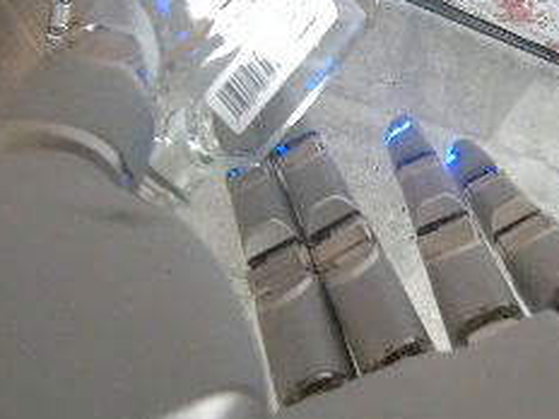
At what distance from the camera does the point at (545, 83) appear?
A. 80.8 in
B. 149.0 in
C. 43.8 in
C
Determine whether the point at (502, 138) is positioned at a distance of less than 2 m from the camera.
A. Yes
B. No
A
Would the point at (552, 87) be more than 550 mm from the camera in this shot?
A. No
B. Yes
B
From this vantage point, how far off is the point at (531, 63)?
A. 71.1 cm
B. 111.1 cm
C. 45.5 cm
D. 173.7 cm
B
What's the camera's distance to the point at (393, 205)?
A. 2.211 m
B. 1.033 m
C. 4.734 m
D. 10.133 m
B
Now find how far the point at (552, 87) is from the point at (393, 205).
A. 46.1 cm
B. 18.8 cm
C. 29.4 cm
A
